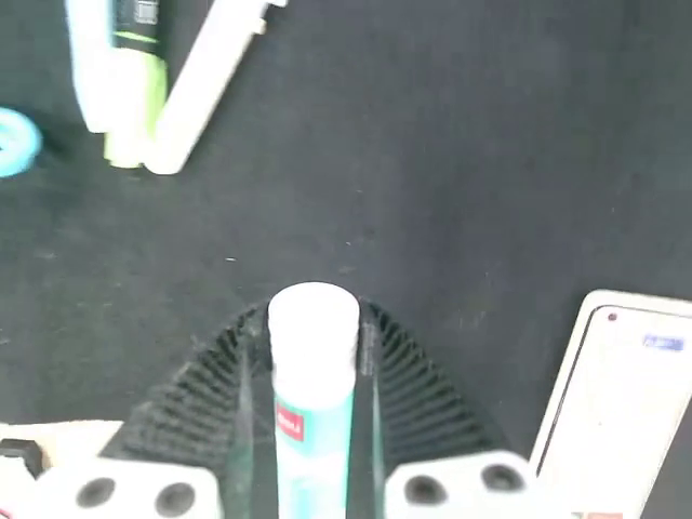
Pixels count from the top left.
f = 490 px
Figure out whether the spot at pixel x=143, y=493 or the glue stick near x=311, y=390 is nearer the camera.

The spot at pixel x=143, y=493, it seems.

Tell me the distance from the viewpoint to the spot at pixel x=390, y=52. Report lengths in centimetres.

That's 19.6 centimetres.

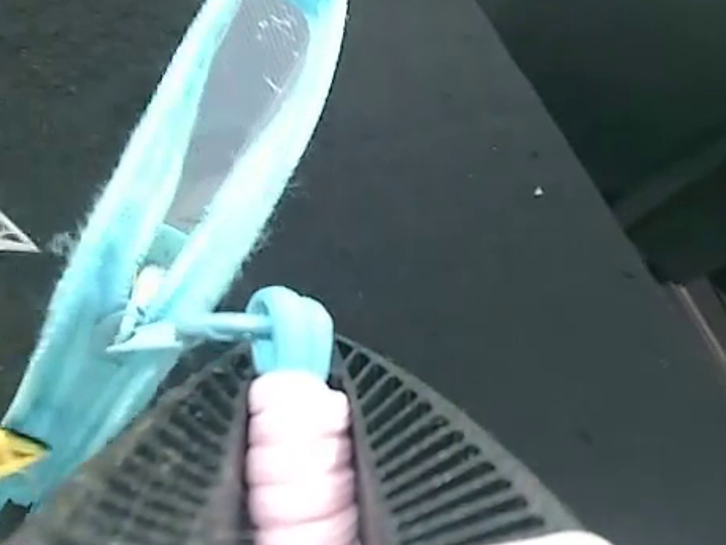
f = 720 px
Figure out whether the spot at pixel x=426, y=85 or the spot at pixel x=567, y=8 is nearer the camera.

The spot at pixel x=426, y=85, it seems.

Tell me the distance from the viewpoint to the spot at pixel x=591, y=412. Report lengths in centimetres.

That's 42.1 centimetres.

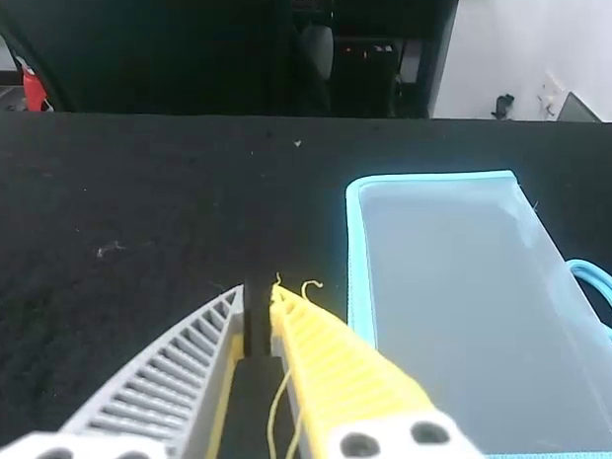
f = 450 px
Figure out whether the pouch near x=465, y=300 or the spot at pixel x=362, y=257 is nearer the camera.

The pouch near x=465, y=300, it seems.

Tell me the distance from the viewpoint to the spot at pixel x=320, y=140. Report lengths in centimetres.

That's 41.2 centimetres.

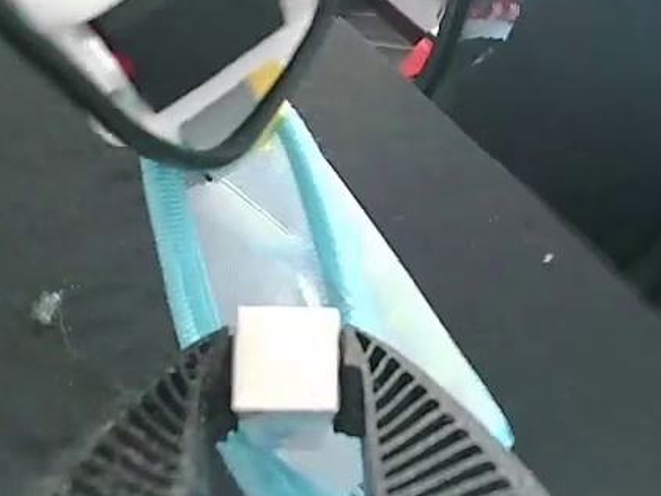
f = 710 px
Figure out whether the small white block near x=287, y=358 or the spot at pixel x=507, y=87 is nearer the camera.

The small white block near x=287, y=358, it seems.

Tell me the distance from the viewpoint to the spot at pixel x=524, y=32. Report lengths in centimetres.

That's 72.3 centimetres.

